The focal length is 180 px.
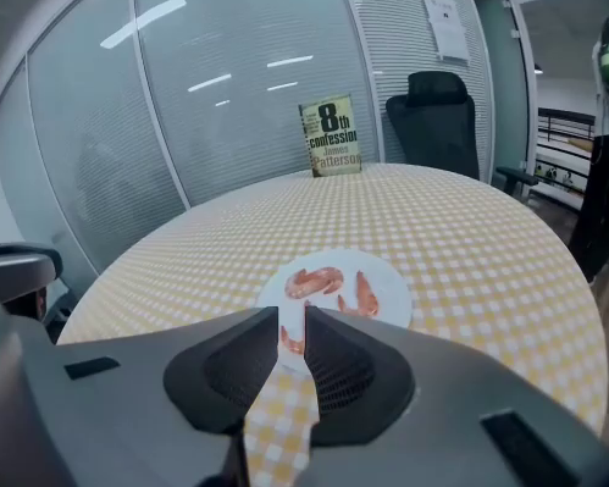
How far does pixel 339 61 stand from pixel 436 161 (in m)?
0.69

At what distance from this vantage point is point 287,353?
153mm

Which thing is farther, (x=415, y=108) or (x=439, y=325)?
(x=415, y=108)

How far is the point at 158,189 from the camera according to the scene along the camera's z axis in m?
0.79

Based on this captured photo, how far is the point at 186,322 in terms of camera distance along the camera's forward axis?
19.9 cm

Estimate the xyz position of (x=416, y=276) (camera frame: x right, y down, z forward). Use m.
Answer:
(0.125, 0.039, 0.193)

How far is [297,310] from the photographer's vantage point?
186 millimetres

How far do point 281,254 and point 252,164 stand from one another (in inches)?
27.91

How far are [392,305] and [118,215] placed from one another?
1.36 metres

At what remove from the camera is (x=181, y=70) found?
0.51 m

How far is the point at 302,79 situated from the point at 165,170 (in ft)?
2.68

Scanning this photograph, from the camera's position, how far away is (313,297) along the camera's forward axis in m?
0.20

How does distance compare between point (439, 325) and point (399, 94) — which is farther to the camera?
point (399, 94)

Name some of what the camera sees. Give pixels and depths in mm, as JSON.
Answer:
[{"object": "black office chair", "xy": [432, 116], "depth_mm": 696}, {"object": "book", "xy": [330, 136], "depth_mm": 526}, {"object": "plate", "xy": [391, 299], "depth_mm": 171}]

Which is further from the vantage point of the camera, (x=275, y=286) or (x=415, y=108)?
(x=415, y=108)

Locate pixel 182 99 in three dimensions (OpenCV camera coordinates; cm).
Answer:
(-56.5, -65.5, 59.0)

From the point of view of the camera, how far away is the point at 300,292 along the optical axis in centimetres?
20.4

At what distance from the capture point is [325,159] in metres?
0.58
